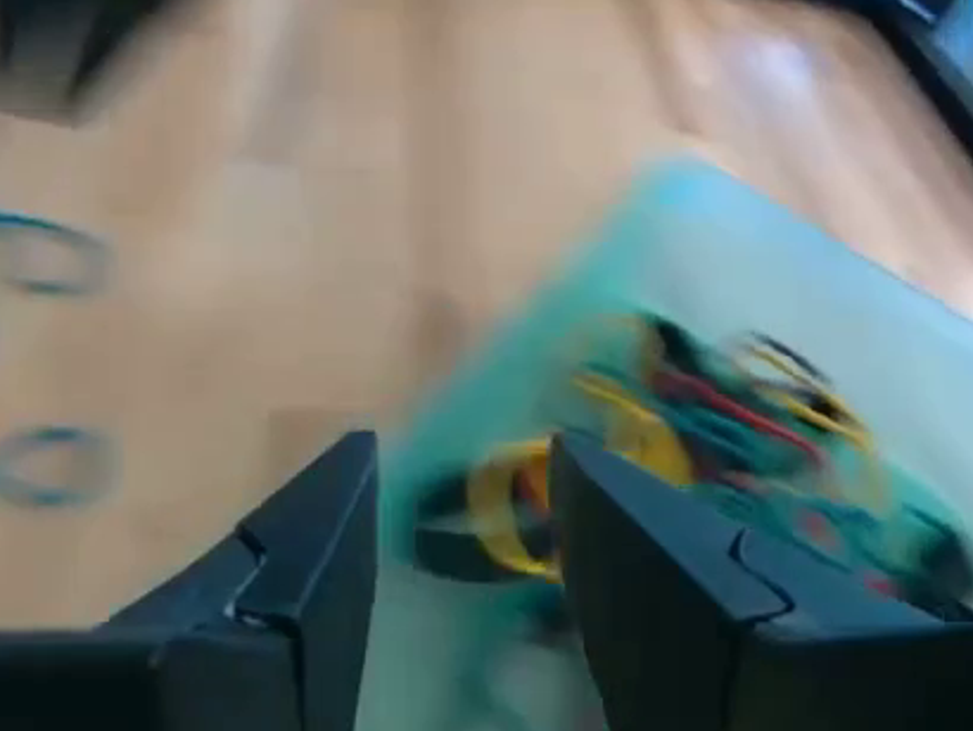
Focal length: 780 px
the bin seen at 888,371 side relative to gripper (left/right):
right
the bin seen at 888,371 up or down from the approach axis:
down
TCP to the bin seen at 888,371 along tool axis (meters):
0.22
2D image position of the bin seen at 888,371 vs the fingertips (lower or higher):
higher
